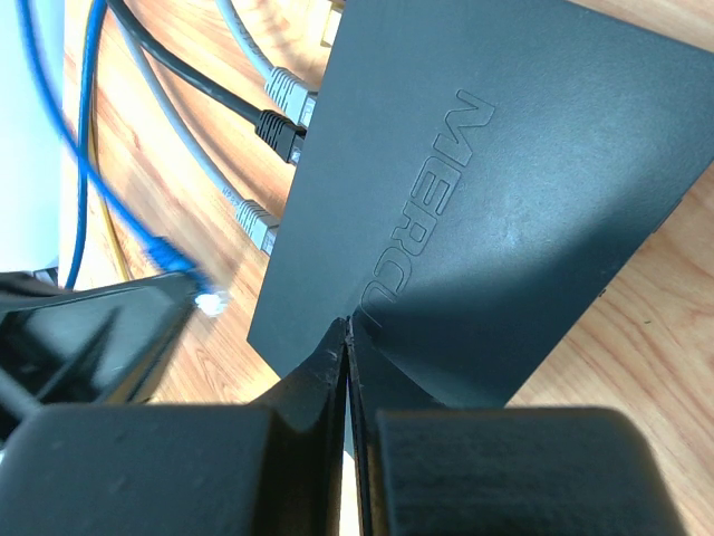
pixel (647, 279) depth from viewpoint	112 mm
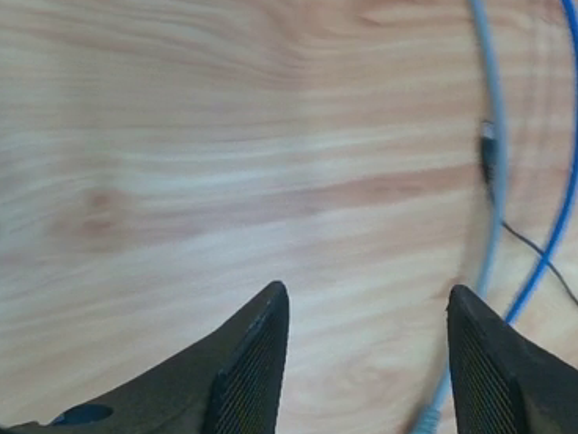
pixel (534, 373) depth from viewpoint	89 mm
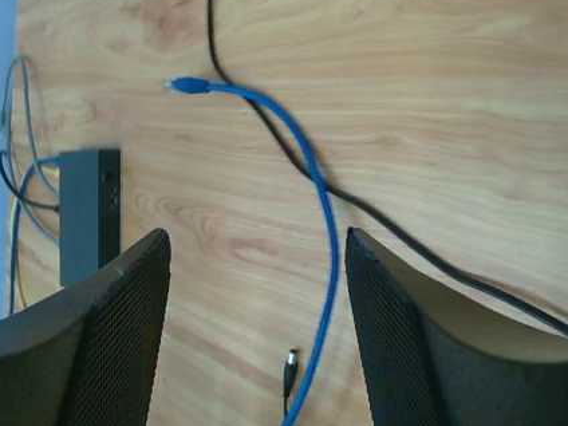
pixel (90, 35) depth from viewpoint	583 mm
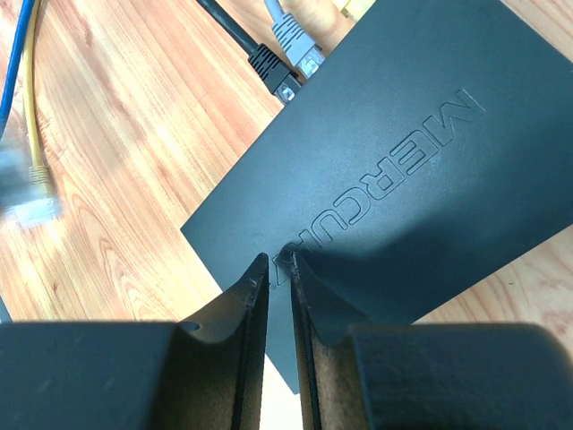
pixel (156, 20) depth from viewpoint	203 mm
